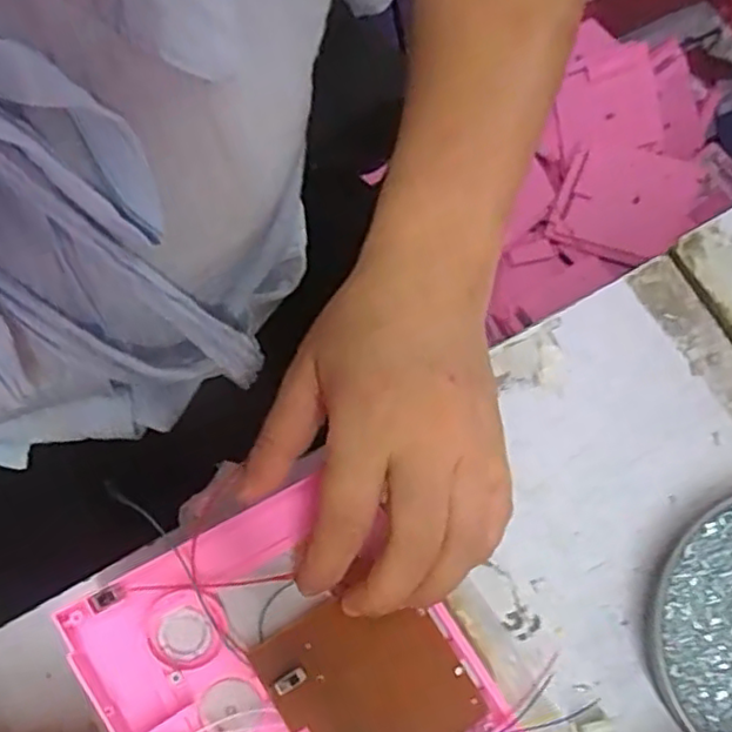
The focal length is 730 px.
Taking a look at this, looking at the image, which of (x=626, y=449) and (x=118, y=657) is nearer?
(x=118, y=657)

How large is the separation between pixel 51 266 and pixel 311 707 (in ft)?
0.600

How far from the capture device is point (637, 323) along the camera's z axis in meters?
0.381

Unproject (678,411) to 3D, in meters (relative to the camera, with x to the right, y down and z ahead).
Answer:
(0.157, 0.026, 0.365)

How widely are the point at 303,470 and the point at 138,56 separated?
5.99 inches

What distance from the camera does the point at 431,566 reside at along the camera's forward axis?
0.829 ft

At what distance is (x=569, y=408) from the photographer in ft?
1.197

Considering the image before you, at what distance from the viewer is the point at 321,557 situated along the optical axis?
26.1 centimetres

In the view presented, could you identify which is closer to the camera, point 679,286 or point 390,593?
point 390,593

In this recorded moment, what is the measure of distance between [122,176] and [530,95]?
0.180 m

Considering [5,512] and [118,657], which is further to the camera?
[5,512]

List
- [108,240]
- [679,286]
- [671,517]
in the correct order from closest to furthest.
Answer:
[108,240] → [671,517] → [679,286]

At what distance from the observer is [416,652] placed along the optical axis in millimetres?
277

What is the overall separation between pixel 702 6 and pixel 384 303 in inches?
49.77

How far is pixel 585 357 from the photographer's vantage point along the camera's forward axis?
0.375 meters

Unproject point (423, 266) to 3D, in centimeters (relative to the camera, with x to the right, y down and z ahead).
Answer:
(2.3, -3.5, 29.5)

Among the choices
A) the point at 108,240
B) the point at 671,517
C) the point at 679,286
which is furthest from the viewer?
the point at 679,286

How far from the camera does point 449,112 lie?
0.315m

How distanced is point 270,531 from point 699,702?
199mm

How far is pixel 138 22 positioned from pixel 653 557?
0.961 feet

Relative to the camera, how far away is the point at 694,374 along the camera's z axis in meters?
0.372

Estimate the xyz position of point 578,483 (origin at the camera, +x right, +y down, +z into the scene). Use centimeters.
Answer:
(10.4, 5.9, 35.0)

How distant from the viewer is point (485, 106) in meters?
0.320
